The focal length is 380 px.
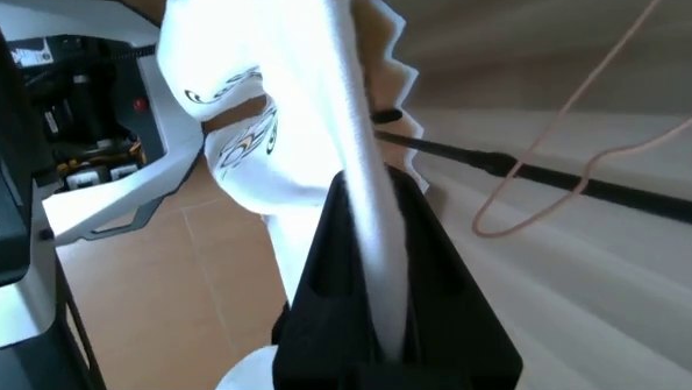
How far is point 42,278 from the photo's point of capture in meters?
0.310

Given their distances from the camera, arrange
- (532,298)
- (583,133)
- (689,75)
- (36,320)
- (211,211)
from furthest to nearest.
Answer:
(211,211), (532,298), (583,133), (689,75), (36,320)

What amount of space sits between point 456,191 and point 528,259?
29.1 cm

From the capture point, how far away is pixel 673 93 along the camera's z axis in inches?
19.02

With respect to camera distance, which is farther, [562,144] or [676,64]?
[562,144]

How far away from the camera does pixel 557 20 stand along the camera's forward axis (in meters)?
0.625

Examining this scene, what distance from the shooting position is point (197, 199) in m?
1.173

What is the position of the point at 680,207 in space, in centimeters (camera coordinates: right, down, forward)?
(27.8, 1.1, 30.9)

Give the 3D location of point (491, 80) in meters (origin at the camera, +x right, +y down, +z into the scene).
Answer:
(0.319, -0.251, 0.823)

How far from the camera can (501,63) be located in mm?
780

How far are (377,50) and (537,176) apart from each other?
0.851 meters

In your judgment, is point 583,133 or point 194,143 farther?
point 194,143

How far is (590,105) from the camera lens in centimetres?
60.5

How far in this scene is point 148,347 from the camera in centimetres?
125.8

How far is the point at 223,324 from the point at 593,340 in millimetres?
1111

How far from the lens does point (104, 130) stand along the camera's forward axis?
2.839 ft

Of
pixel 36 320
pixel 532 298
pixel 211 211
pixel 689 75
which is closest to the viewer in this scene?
pixel 36 320

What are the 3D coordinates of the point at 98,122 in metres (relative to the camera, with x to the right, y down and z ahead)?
(-0.573, -0.167, 0.851)

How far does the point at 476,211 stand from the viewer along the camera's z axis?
0.997 m

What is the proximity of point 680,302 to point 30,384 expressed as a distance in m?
0.795

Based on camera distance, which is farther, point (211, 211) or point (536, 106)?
point (211, 211)

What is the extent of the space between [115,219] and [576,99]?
3.421 feet

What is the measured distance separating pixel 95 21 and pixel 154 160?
1.043 ft
